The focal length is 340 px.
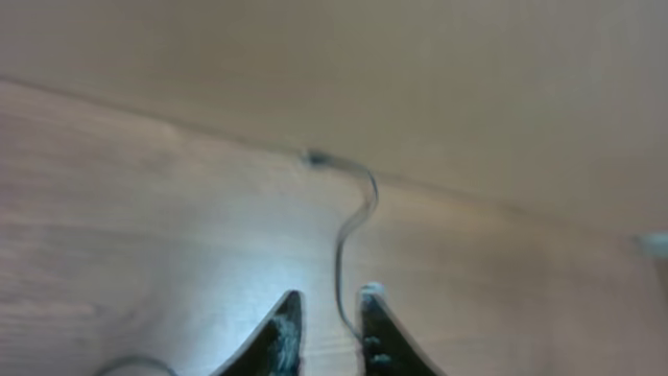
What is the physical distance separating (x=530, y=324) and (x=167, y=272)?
2.058ft

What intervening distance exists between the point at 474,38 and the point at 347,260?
0.346m

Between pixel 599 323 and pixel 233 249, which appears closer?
pixel 233 249

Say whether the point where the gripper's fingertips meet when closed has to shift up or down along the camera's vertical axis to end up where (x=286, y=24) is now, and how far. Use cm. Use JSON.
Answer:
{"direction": "up", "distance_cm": 19.1}

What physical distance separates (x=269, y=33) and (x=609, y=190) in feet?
2.024

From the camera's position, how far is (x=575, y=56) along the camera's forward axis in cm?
32.7

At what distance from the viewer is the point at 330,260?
514mm

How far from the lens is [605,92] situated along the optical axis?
367 millimetres

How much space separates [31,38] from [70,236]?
0.224 metres

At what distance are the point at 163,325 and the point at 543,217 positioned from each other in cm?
74.0

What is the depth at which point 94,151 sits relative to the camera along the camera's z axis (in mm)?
438

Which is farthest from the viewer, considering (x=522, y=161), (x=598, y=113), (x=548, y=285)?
(x=548, y=285)

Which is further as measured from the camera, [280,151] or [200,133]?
[280,151]

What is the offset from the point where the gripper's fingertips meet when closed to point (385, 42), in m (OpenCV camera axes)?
(0.051, -0.178, 0.238)

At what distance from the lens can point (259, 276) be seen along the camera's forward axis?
1.529 feet

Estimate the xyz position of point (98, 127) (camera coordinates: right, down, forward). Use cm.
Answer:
(-31.7, -8.1, 45.0)

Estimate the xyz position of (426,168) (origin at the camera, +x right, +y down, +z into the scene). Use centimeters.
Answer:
(15.2, -3.3, 56.6)

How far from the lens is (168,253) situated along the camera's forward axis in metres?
0.432

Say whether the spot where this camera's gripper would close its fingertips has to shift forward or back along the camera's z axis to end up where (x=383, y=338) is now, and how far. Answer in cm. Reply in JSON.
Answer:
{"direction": "back", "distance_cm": 3.0}

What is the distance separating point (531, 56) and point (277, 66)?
263 millimetres

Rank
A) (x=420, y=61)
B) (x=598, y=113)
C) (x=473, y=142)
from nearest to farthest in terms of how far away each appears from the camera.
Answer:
(x=420, y=61) → (x=598, y=113) → (x=473, y=142)

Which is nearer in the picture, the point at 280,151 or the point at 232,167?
the point at 232,167

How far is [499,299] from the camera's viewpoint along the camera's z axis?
61.8 centimetres

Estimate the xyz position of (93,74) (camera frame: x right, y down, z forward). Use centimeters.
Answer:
(-29.8, -14.1, 41.3)

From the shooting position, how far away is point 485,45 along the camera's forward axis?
32.5 centimetres

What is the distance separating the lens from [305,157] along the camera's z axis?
21.92 inches

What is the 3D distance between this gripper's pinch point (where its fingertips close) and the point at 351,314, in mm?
431
